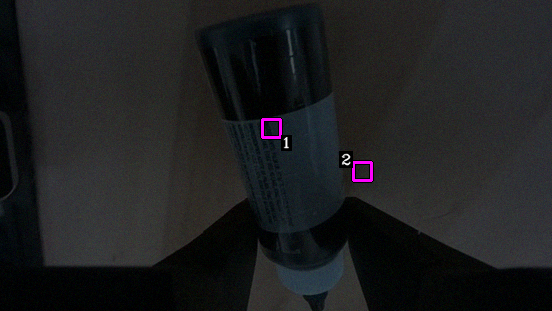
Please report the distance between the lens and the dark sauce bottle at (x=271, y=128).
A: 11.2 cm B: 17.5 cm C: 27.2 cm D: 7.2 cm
D: 7.2 cm
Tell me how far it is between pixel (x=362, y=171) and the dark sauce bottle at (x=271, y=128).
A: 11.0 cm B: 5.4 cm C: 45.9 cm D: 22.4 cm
B: 5.4 cm
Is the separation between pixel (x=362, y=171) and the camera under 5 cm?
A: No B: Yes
A: No
